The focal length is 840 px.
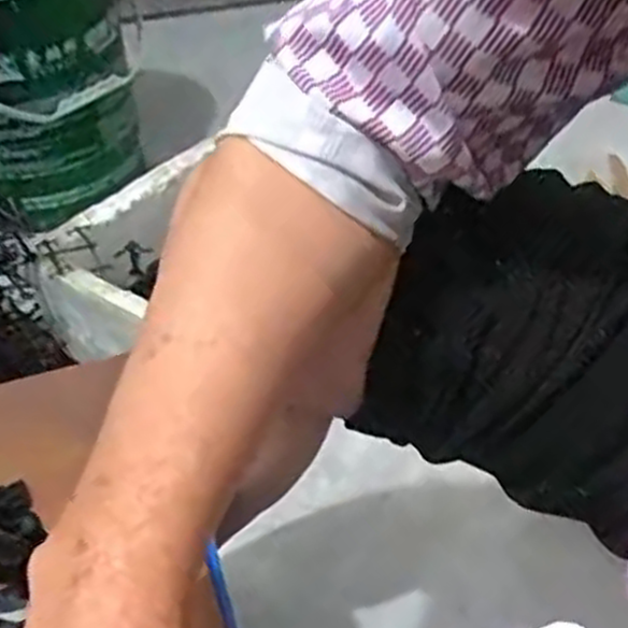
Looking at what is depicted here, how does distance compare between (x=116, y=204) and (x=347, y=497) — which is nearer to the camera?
(x=347, y=497)

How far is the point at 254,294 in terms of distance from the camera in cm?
30.0

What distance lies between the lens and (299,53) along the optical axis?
31.1 cm

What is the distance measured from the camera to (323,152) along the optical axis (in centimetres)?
30.6

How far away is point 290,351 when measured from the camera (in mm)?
303

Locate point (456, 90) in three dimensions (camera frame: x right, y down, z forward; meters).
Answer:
(0.049, -0.076, 0.295)

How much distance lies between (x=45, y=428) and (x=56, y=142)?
0.72 metres

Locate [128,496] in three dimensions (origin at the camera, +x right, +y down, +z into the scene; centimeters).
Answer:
(-5.8, 5.7, 26.1)

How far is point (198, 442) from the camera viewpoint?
0.27 metres

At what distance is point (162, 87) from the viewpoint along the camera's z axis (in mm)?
1271

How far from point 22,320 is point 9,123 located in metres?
0.31

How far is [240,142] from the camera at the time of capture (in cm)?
31.5

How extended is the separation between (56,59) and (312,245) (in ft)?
2.72

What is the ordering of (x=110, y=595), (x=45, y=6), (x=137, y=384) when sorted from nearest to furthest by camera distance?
(x=110, y=595), (x=137, y=384), (x=45, y=6)

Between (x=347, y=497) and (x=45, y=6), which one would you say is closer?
(x=347, y=497)

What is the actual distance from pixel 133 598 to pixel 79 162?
3.163 feet

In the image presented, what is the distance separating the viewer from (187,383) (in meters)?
0.28

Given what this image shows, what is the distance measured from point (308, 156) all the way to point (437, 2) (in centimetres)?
6.6

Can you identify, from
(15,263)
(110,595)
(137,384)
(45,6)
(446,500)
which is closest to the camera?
(110,595)

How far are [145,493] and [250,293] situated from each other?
0.08m

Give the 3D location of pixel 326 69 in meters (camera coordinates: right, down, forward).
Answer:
(0.005, -0.086, 0.308)

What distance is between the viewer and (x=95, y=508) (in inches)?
10.38

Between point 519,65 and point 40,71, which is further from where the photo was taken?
point 40,71
